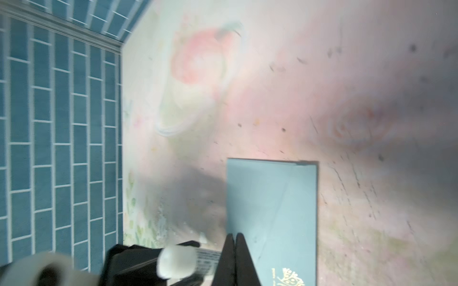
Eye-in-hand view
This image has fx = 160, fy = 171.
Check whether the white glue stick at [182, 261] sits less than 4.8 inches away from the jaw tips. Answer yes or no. yes
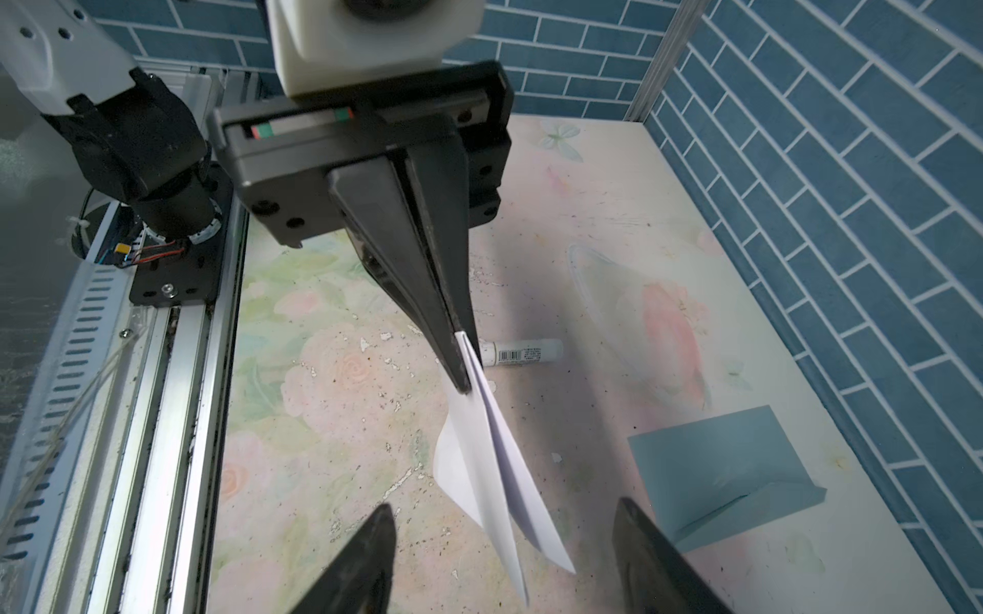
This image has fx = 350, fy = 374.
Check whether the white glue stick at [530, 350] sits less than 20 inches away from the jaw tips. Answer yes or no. yes
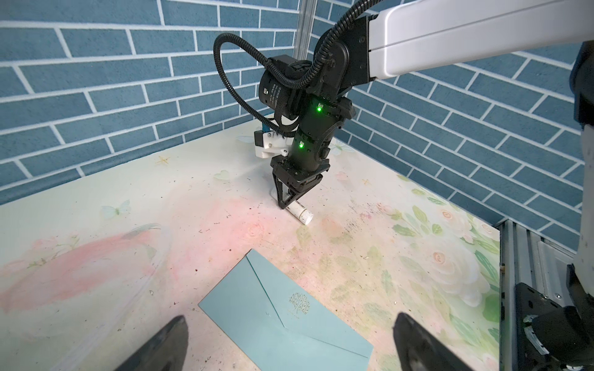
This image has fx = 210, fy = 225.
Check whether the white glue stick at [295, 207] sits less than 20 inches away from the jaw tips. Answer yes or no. yes
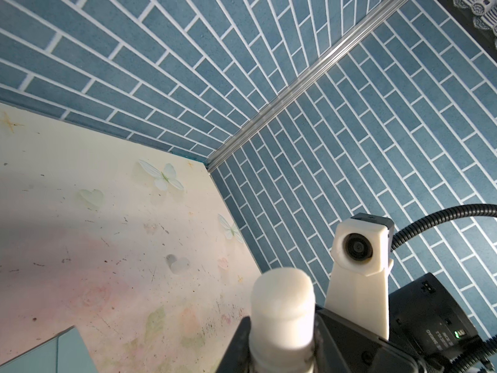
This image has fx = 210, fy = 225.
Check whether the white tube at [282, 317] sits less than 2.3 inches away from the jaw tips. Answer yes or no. yes
